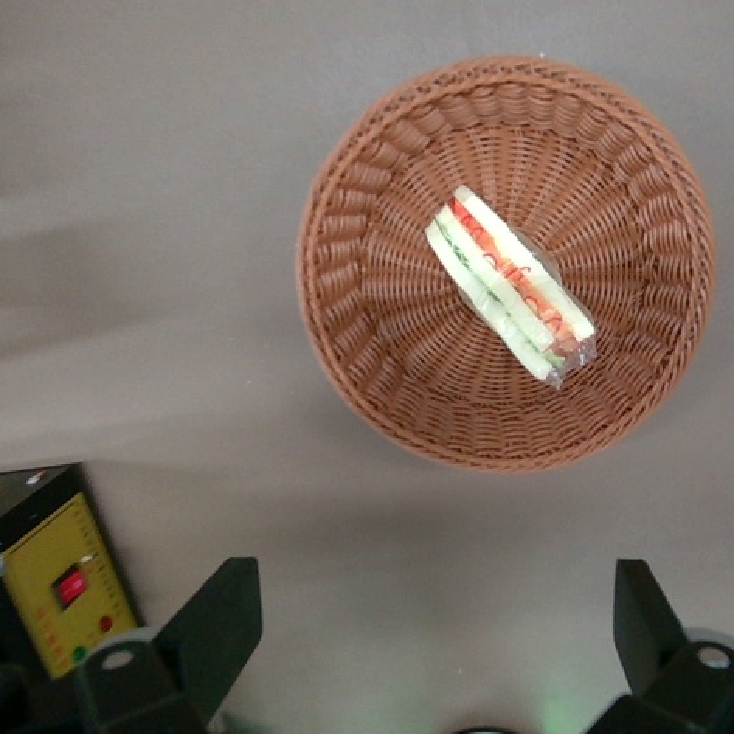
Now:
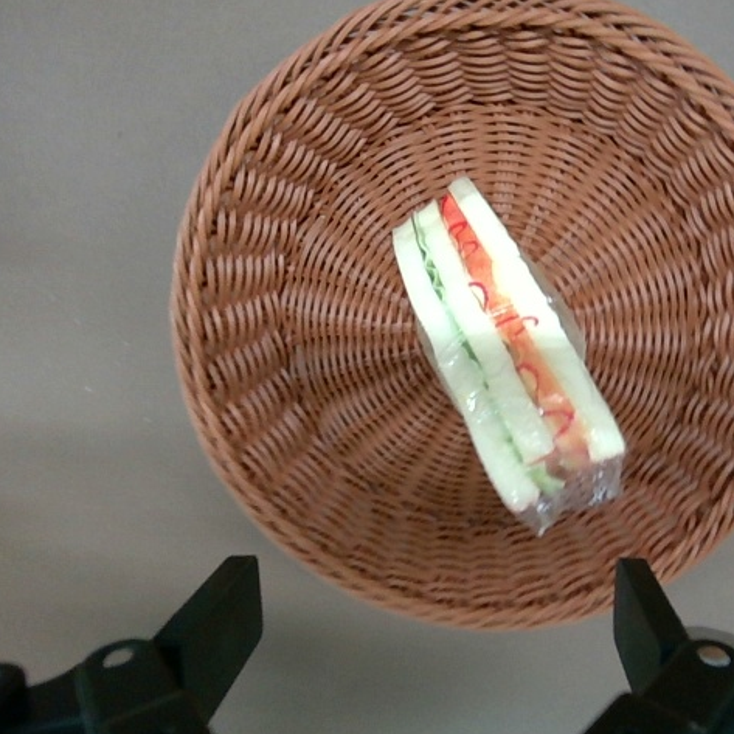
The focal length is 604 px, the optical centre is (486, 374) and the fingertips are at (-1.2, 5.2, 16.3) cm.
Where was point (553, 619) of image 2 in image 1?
[587, 451]
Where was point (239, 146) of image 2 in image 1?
[322, 204]
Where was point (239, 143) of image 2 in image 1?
[322, 203]
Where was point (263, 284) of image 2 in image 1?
[349, 285]
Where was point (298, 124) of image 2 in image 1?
[351, 180]
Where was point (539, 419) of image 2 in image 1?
[543, 325]
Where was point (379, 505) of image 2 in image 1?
[457, 409]
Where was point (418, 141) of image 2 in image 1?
[425, 166]
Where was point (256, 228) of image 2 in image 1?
[339, 250]
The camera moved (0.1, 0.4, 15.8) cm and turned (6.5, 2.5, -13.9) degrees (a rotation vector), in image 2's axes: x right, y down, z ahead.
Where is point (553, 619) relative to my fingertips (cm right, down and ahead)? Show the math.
Match in image 1: (587, 451)
Lens distortion: small
Without the rotation = (587, 451) rotated by (-6.5, -2.5, 13.9) degrees = (532, 540)
Disparity in y = 540 - 619 = -79 px
Pixels from centre = 540 - 374 = 166 px
Depth = (focal length * move down - pixels from centre * move ahead) / disparity = (604 * 0.4 - 166 * 15.8) / (-79) = (241.6 - 2622.8) / (-79) = -2381.2 / (-79) = 30.1 cm
Right of the camera = (x - centre x) * depth / focal length = (553 - 486) * 30.1 / 604 = 3.3 cm
Down from the camera = (y - centre y) * depth / focal length = (619 - 374) * 30.1 / 604 = 12.2 cm
Offset = (right, down, depth) - fingertips = (3.3, 12.2, 30.1) - (-1.2, 5.2, 16.3) = (4.5, 7.0, 13.8) cm
If I closed now, would that point be between the fingertips? no
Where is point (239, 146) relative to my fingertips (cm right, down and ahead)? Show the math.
Match in image 1: (322, 204)
Lens distortion: small
Without the rotation = (322, 204) rotated by (-6.5, -2.5, 13.9) degrees = (336, 237)
Disparity in x = 336 - 239 = 97 px
Pixels from centre = 336 - 486 = -150 px
Depth = (focal length * move right - pixels from centre * move ahead) / disparity = (604 * 0.1 - (-150) * 15.8) / 97 = (60.4 - (-2370)) / 97 = 2430.4 / 97 = 25.1 cm
Right of the camera = (x - centre x) * depth / focal length = (239 - 486) * 25.1 / 604 = -10.3 cm
Down from the camera = (y - centre y) * depth / focal length = (146 - 374) * 25.1 / 604 = -9.5 cm
Offset = (right, down, depth) - fingertips = (-10.3, -9.5, 25.1) - (-1.2, 5.2, 16.3) = (-9.1, -14.7, 8.8) cm
If I closed now, would that point be between the fingertips? no
